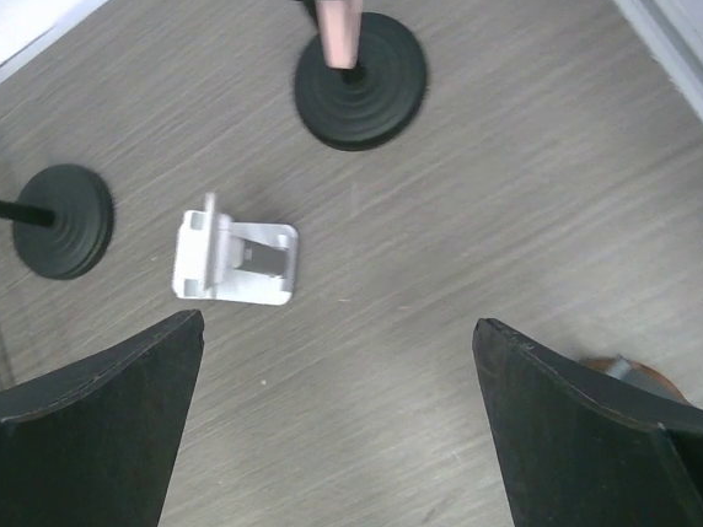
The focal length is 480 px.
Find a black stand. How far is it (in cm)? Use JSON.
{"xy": [60, 215], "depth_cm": 44.3}
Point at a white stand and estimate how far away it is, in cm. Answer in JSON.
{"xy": [237, 262], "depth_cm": 31.2}
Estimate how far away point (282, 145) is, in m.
0.410
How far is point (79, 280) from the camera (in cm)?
45.3
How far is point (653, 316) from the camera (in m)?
0.321
